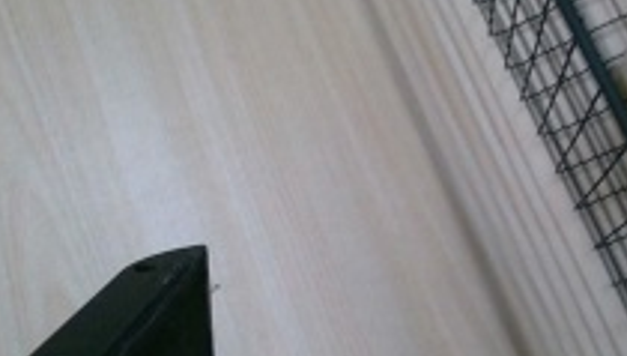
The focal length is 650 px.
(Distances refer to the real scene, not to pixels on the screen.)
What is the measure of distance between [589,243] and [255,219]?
11.0cm

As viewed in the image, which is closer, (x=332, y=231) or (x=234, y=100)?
(x=332, y=231)

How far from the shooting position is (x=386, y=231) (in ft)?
0.70

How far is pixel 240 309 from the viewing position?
216mm

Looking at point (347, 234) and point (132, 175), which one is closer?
point (347, 234)

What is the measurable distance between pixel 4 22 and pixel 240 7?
0.09 meters

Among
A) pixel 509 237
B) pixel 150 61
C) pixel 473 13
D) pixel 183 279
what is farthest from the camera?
pixel 150 61

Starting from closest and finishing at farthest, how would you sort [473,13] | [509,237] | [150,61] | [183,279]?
[183,279], [509,237], [473,13], [150,61]

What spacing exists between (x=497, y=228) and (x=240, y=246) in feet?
0.28

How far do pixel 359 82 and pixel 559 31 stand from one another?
7.0cm

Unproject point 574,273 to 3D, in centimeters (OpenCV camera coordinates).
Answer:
(8.2, 3.0, 19.6)

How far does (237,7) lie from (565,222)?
0.456 feet

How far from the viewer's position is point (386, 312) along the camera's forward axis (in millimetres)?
206

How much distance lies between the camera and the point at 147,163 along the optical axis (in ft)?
0.78

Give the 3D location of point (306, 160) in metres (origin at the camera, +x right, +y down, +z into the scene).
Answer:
(-0.002, -0.006, 0.225)

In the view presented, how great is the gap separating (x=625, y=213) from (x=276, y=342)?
120 millimetres

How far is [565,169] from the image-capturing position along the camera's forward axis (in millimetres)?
204

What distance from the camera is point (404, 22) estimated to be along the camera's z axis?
23.0 cm

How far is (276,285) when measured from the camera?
0.22 meters

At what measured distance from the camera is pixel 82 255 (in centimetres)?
23.3

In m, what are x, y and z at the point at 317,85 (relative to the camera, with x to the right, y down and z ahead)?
(0.002, -0.032, 0.231)

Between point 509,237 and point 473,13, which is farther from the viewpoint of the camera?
point 473,13

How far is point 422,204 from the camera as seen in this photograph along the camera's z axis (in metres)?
0.21
